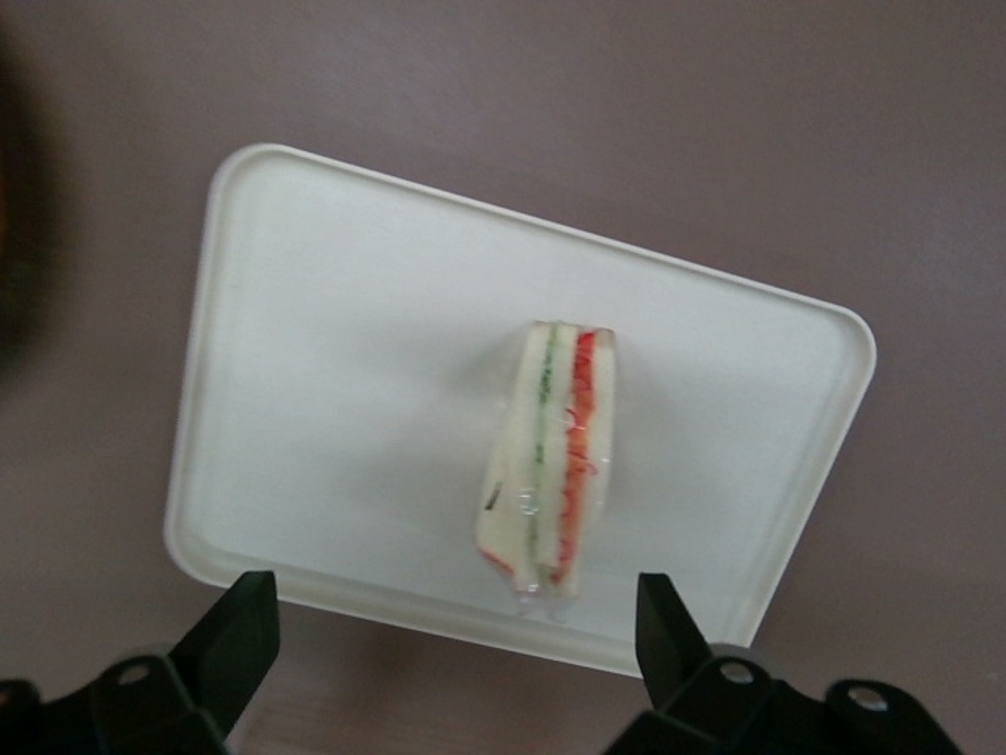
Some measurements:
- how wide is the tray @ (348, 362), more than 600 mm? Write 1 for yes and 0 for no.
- 0
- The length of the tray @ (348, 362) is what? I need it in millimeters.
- around 389 mm
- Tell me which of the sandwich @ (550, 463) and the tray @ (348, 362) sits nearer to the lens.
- the sandwich
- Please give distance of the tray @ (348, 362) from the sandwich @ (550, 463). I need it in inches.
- around 5 in
